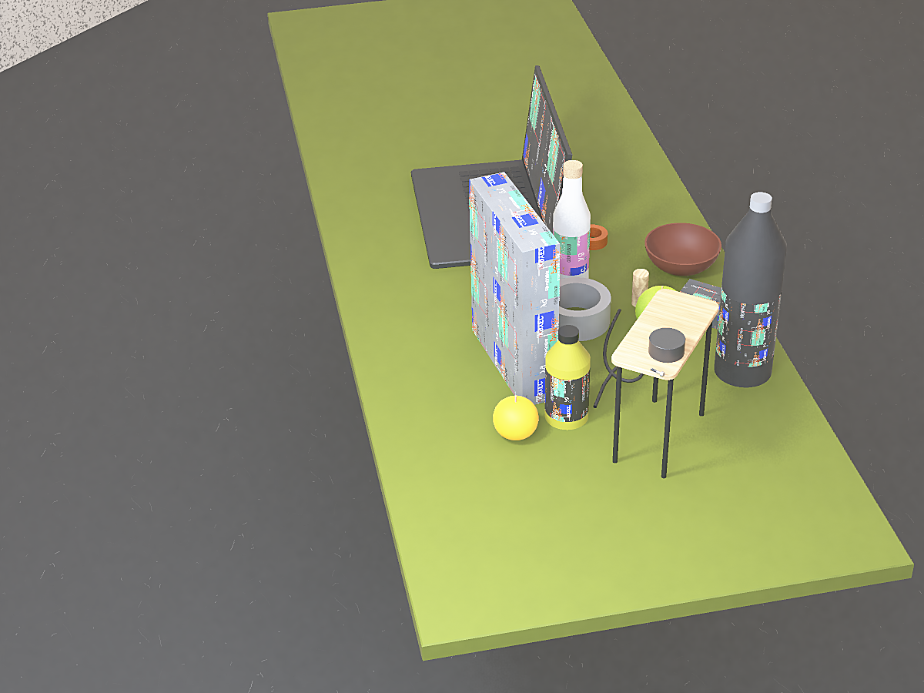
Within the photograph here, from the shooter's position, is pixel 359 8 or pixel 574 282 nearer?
pixel 574 282

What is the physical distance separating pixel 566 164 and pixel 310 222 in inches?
71.76

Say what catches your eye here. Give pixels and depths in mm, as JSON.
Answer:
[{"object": "cylinder", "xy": [639, 284], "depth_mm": 2551}, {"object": "bowl", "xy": [682, 248], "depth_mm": 2700}]

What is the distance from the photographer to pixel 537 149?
2.80m

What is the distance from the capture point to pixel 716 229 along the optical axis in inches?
163.75

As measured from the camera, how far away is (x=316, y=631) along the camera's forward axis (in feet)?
10.05

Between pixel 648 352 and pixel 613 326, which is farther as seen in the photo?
pixel 613 326

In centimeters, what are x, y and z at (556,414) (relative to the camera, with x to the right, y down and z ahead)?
(13.8, 10.0, 233.0)

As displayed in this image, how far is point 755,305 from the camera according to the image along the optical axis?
2.32 metres

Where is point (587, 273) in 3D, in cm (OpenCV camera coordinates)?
(20.5, -11.9, 260.5)

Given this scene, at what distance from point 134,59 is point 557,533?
3.28 metres

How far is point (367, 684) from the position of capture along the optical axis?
2955mm

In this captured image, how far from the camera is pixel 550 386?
2308 millimetres

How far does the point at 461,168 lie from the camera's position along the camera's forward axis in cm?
292.1

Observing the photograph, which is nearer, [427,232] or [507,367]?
[507,367]

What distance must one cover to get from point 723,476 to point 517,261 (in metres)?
0.42

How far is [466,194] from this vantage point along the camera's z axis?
9.338ft

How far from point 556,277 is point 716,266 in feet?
1.66
